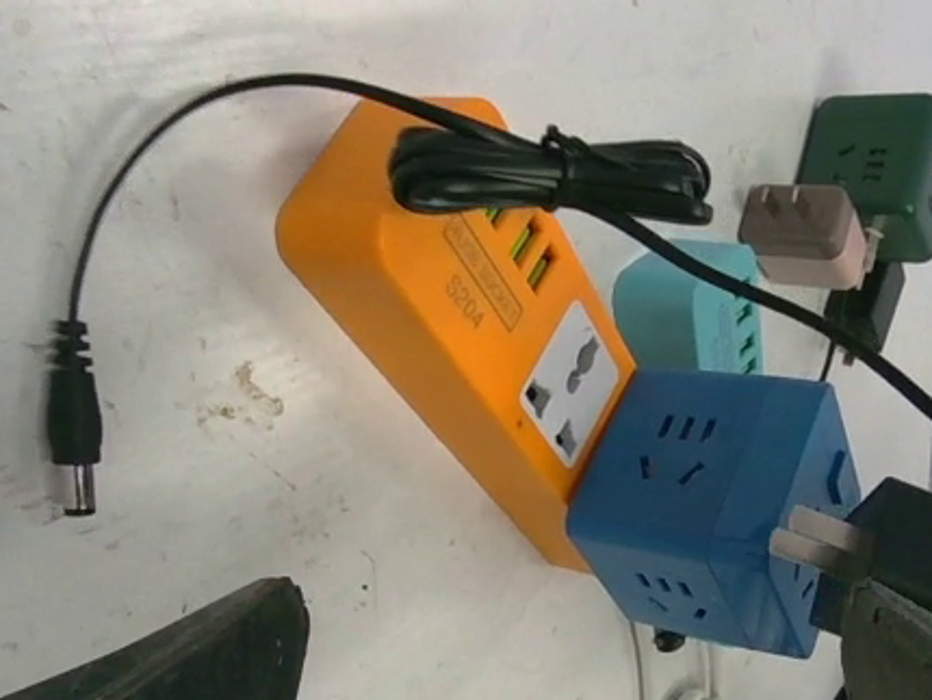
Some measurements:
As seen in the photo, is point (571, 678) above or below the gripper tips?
Point (571, 678) appears below the gripper tips in the photo.
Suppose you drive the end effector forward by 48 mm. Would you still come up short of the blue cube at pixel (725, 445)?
Yes
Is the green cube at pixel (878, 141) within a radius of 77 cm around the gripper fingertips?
Yes
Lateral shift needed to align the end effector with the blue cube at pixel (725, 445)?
Roughly 0.037 m right.
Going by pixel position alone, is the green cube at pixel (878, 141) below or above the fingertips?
The green cube at pixel (878, 141) appears above the fingertips in the shot.
